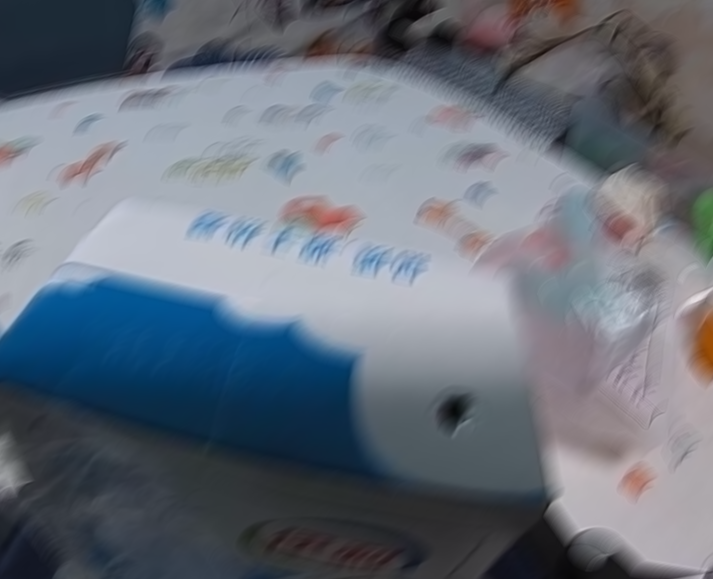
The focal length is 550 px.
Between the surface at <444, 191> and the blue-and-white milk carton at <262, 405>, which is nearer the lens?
blue-and-white milk carton at <262, 405>
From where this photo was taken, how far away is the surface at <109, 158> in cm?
30.7
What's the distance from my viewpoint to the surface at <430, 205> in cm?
32.5
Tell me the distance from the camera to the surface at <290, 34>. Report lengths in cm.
109.8
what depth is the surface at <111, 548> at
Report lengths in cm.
7.0
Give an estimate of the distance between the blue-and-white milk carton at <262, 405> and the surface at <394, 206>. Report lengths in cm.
26.8
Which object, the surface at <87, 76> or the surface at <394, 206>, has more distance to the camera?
surface at <87, 76>
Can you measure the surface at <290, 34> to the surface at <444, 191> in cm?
92.1
